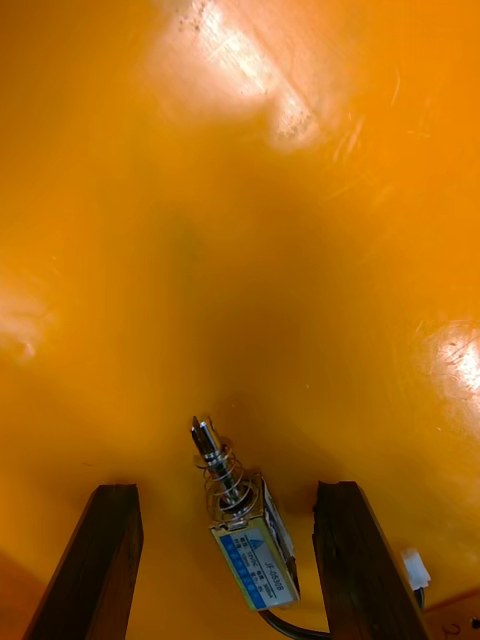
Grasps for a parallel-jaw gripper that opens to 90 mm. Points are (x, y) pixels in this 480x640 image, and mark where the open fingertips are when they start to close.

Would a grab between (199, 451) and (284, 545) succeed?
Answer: No

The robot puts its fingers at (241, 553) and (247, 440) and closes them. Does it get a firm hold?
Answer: No

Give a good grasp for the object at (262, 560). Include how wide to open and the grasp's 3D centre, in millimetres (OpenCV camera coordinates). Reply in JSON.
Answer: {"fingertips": [[177, 520], [314, 480]], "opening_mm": 37, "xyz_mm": [3, 48, 98]}

